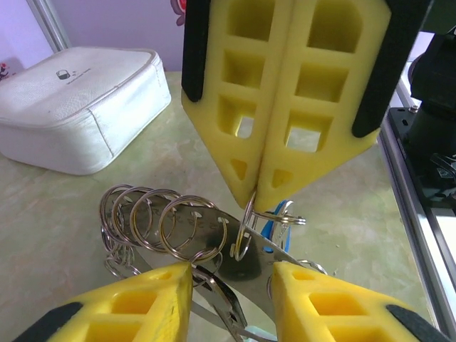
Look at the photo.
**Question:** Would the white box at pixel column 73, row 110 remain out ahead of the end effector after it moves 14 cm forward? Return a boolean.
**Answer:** True

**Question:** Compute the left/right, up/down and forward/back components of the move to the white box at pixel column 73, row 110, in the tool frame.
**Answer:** Left 21.2 cm, down 3.7 cm and forward 28.9 cm

